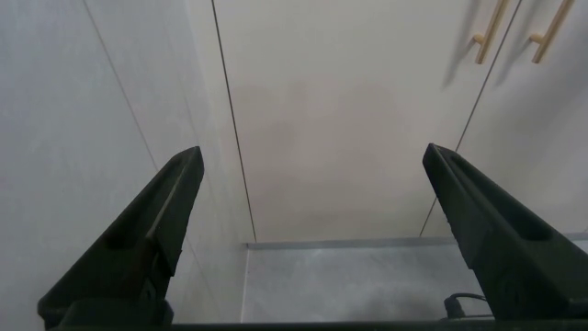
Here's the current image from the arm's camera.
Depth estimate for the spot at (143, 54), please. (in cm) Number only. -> 25.1
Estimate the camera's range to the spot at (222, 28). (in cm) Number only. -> 38.4
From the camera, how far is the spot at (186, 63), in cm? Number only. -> 34.9
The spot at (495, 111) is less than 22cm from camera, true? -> Nope.
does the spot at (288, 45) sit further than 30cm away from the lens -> Yep.
